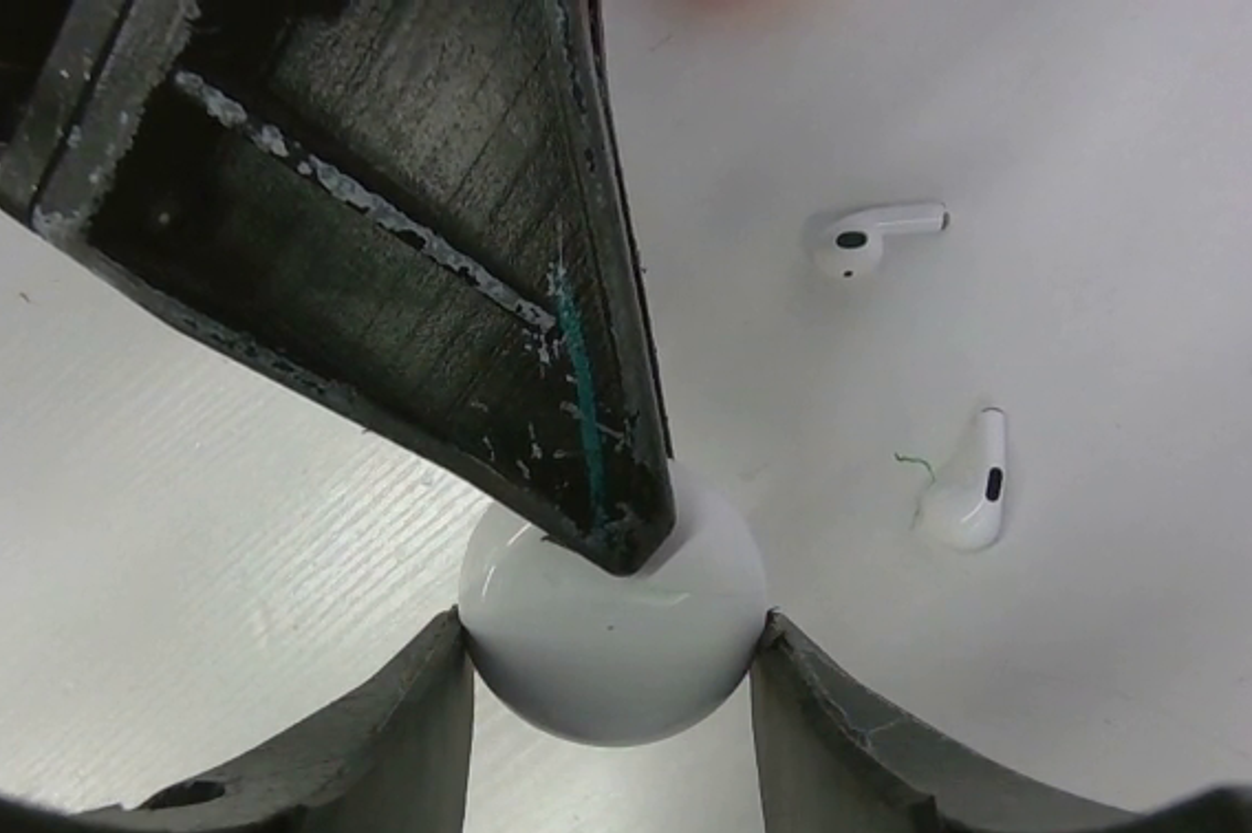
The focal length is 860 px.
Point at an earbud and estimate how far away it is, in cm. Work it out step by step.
Position in the image: (845, 243)
Opposite edges: (813, 259), (947, 214)
Size in the image = sqrt((947 - 813)^2 + (259 - 214)^2) = 141 px
Actual size: about 3.3 cm
Depth = focal length * actual size / size in the image = 860 * 3.3 / 141 = 20.1 cm
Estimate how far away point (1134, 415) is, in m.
0.195
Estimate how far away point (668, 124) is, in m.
0.213
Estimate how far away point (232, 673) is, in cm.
22.7
